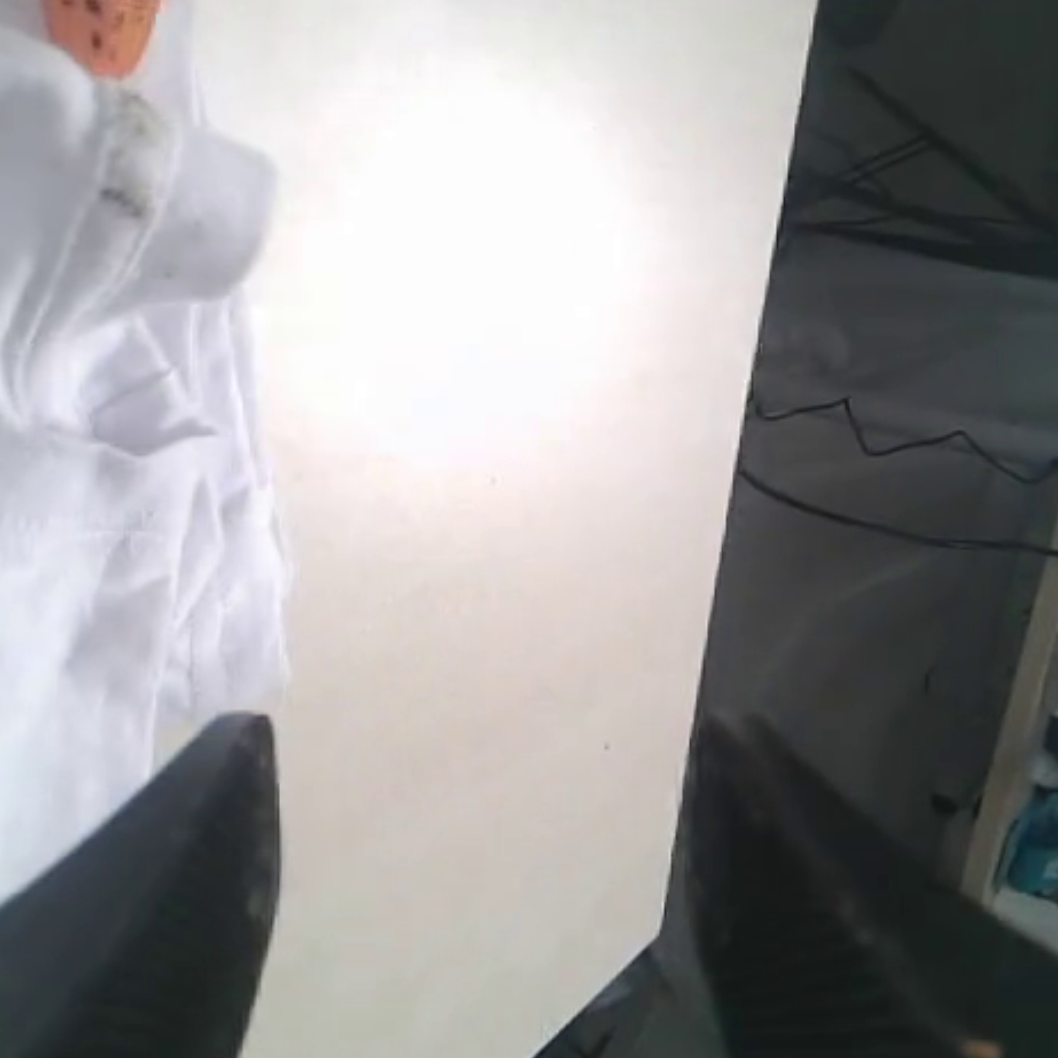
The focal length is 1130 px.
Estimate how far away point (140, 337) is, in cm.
20.2
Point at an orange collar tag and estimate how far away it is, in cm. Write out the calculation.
Pixel: (99, 12)
Opposite edges: (44, 29), (154, 29)
Size in the image = 154 − 44 = 110 px
True size ≈ 1.8 cm
Distance = focal length × true size ÷ size in the image = 1130 × 1.8 ÷ 110 = 18.5 cm
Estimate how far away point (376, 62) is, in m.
0.233
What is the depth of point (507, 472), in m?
0.317
